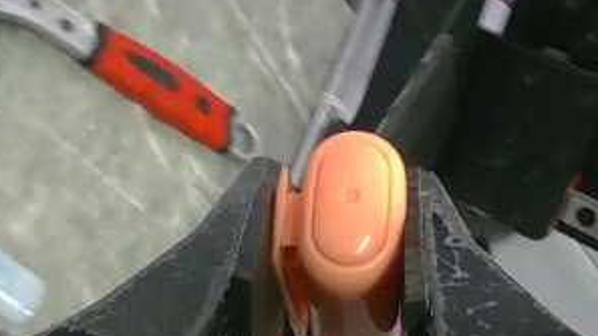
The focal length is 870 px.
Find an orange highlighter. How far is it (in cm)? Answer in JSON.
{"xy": [337, 230], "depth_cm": 11.0}
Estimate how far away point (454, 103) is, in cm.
23.4
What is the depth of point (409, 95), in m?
0.199
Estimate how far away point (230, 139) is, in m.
0.542
